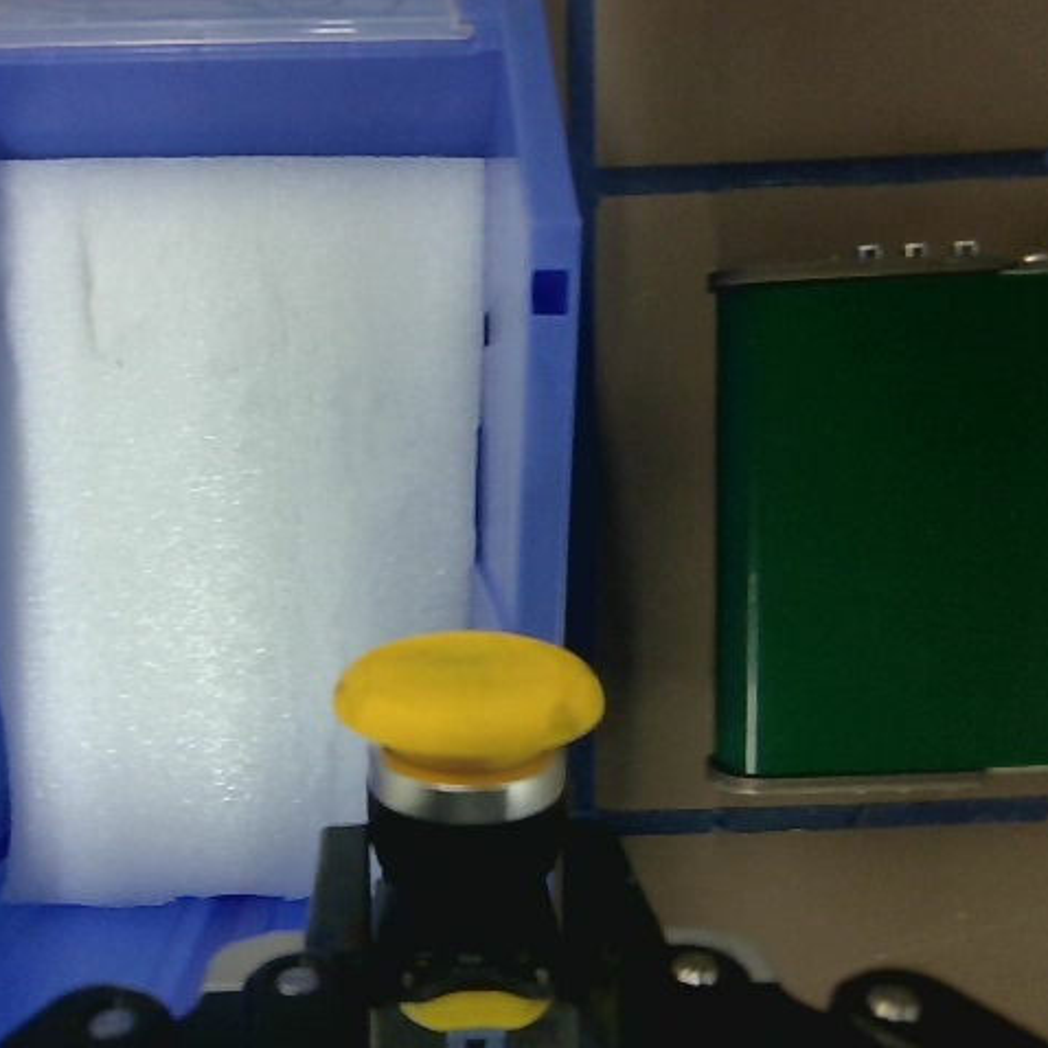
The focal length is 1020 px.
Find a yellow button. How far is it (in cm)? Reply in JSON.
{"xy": [459, 702], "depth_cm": 14.2}
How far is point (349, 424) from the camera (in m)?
0.344
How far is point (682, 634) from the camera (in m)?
0.382
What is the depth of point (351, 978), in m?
0.115
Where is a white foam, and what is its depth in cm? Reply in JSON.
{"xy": [231, 347], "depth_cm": 34.3}
